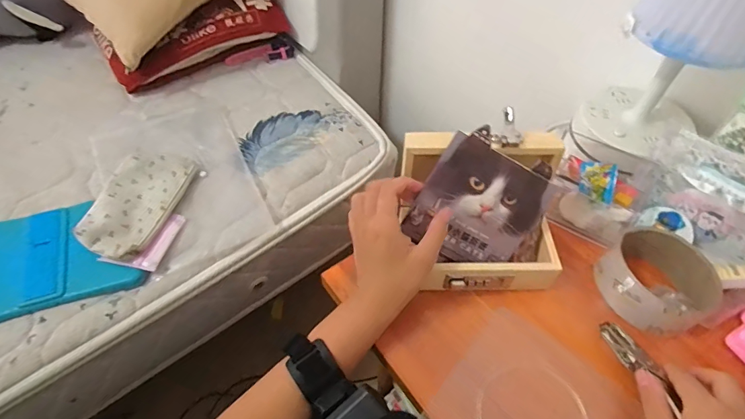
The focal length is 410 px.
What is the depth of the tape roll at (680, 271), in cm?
39.3
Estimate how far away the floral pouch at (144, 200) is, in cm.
66.5
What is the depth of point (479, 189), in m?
0.38
